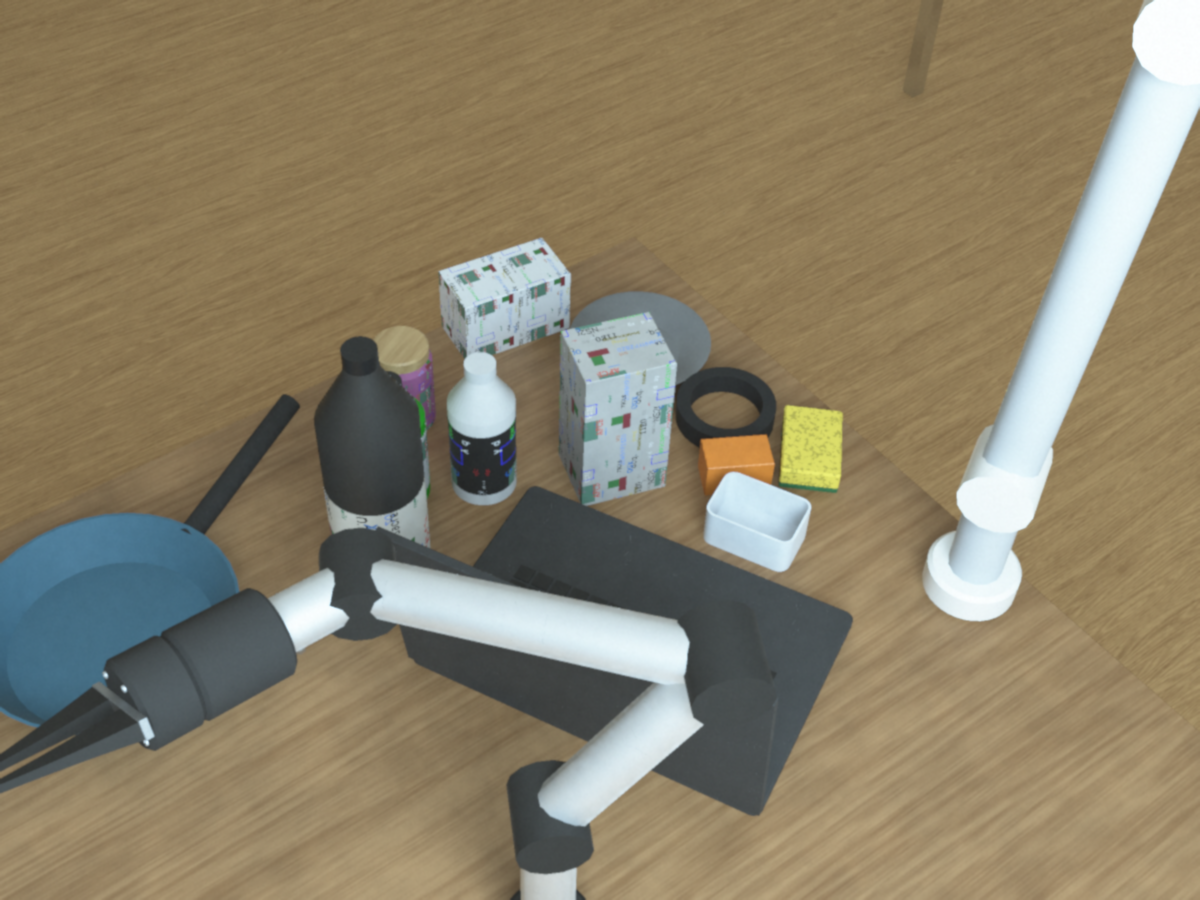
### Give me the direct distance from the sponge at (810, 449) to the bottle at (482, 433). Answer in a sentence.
Taking depth into account, the sponge at (810, 449) and the bottle at (482, 433) are 0.34 meters apart.

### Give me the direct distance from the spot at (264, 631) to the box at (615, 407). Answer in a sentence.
Taking depth into account, the spot at (264, 631) and the box at (615, 407) are 0.51 meters apart.

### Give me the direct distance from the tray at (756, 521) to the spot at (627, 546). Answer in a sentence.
Taking depth into account, the tray at (756, 521) and the spot at (627, 546) are 0.14 meters apart.

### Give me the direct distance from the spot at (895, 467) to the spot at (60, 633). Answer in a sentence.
Taking depth into account, the spot at (895, 467) and the spot at (60, 633) are 0.83 meters apart.

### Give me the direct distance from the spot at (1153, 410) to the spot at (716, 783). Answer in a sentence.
Taking depth into account, the spot at (1153, 410) and the spot at (716, 783) are 1.78 meters apart.

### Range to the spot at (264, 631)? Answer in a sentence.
The camera depth at the spot at (264, 631) is 1.02 meters.

